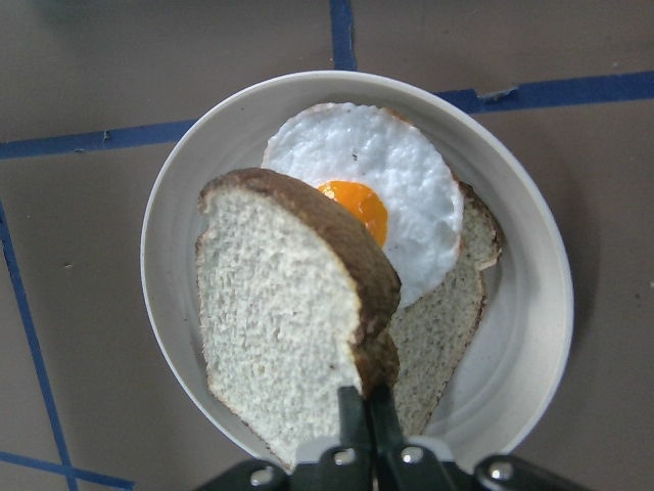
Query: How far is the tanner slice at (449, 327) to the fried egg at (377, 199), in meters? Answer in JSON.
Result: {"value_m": 0.064}
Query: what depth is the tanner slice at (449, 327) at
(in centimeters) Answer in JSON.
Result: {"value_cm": 20.3}
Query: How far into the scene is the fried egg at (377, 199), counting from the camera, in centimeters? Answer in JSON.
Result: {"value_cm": 18.9}
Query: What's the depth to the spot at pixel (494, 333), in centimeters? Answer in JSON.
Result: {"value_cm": 20.8}
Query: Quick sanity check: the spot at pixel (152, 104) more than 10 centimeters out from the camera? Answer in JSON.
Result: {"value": true}
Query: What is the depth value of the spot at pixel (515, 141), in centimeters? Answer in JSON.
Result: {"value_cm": 19.2}
